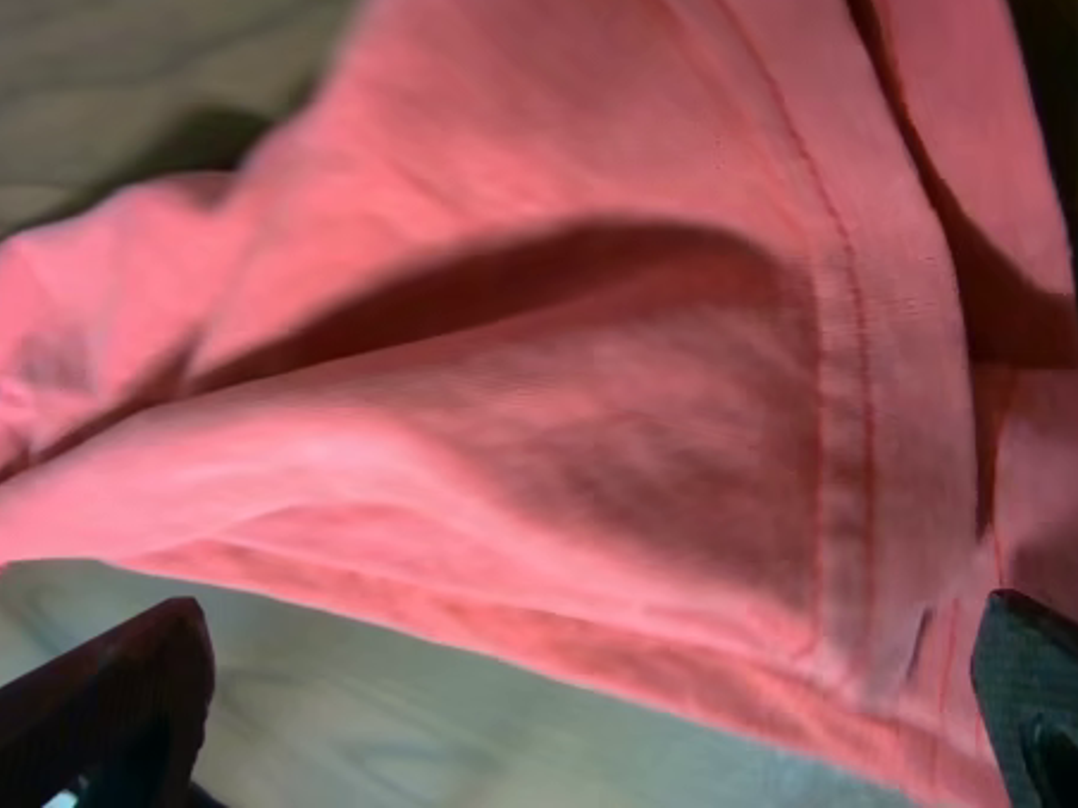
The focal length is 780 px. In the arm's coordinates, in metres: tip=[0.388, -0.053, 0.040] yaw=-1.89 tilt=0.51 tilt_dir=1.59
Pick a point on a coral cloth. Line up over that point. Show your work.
Coral cloth: at (575, 380)
Where the gripper would land: (663, 532)
Gap right in the image ≈ -0.018 m
Gap up in the image ≈ 0.017 m
Image right, in the arm's axes = (cos(yaw), sin(yaw)) = (cos(-1.89), sin(-1.89)) = (-0.314, -0.949)
Image up, in the arm's axes = (-sin(yaw), cos(yaw)) = (0.949, -0.314)
Move = gap right * image right + gap up * image up = -0.018 * (-0.314, -0.949) + 0.017 * (0.949, -0.314) = (0.022, 0.012) m
New position = tip + move = (0.388, -0.053) + (0.022, 0.012) = (0.410, -0.041) m
Distance to move = sqrt(0.022^2 + 0.012^2) = 0.025 m
Lined up before moving (within 0.02 m)? 0.025 >= 0.02, so no
